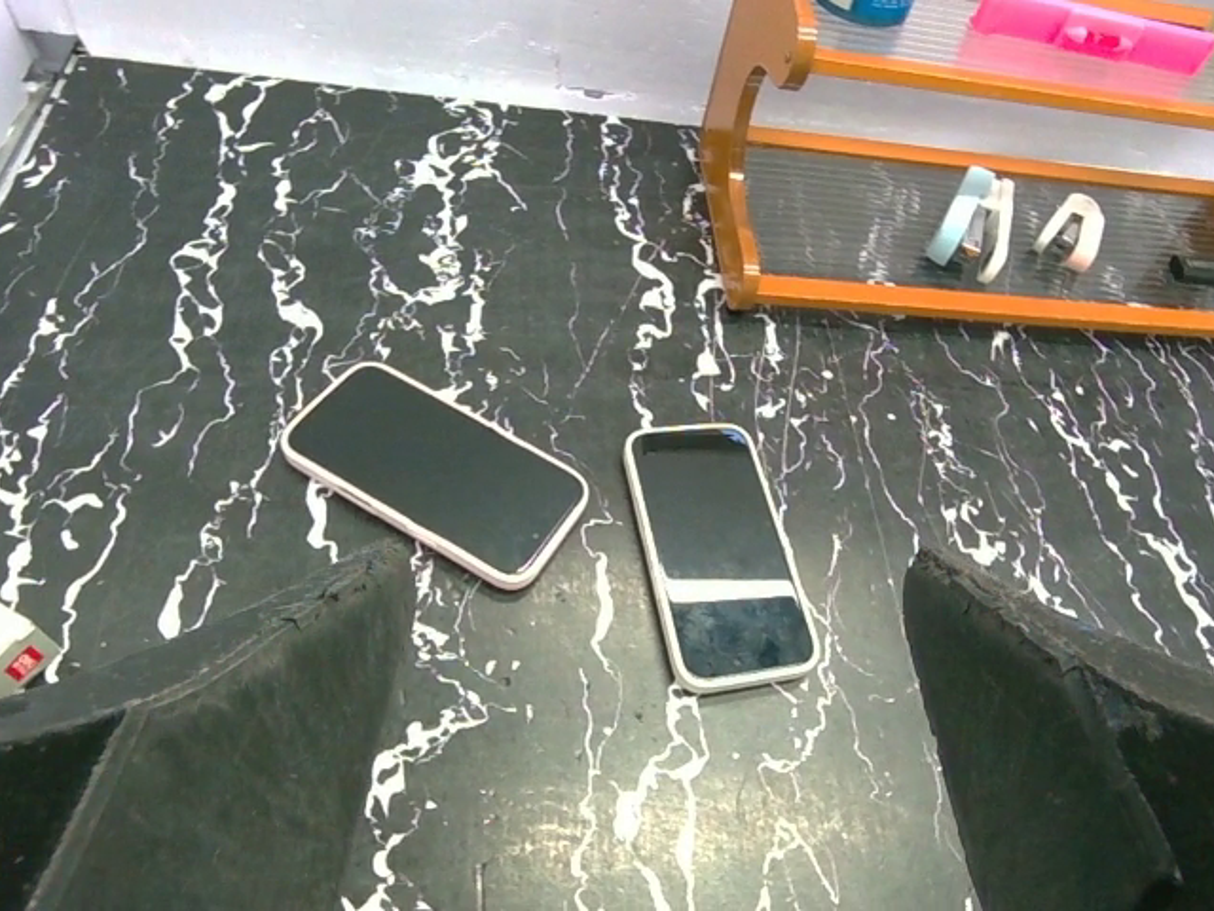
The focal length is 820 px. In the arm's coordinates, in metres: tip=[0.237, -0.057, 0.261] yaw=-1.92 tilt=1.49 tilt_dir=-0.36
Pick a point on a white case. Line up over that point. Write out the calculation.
White case: at (698, 684)
Going straight down, the gripper lands at: (546, 833)
Offset right in the image: about 0.065 m
Offset up in the image: about 0.066 m
Image right, in the arm's axes = (cos(yaw), sin(yaw)) = (cos(-1.92), sin(-1.92)) = (-0.342, -0.940)
Image up, in the arm's axes = (-sin(yaw), cos(yaw)) = (0.940, -0.342)
Move = offset right * image right + offset up * image up = 0.065 * (-0.342, -0.940) + 0.066 * (0.940, -0.342) = (0.040, -0.084) m
Goal = tip + move = (0.237, -0.057) + (0.040, -0.084) = (0.277, -0.141) m
Length of the move = sqrt(0.040^2 + (-0.084)^2) = 0.093 m
Lined up to begin with (within 0.02 m)? 0.093 >= 0.02, so no
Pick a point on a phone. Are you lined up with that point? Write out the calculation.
Phone: at (727, 589)
Going straight down, the gripper lands at: (546, 833)
Offset right in the image: about 0.081 m
Offset up in the image: about 0.117 m
Image right, in the arm's axes = (cos(yaw), sin(yaw)) = (cos(-1.92), sin(-1.92)) = (-0.342, -0.940)
Image up, in the arm's axes = (-sin(yaw), cos(yaw)) = (0.940, -0.342)
Move = offset right * image right + offset up * image up = 0.081 * (-0.342, -0.940) + 0.117 * (0.940, -0.342) = (0.082, -0.116) m
Goal = tip + move = (0.237, -0.057) + (0.082, -0.116) = (0.319, -0.173) m
Length of the move = sqrt(0.082^2 + (-0.116)^2) = 0.142 m
Lined up (within 0.02 m)? 0.142 >= 0.02, so no
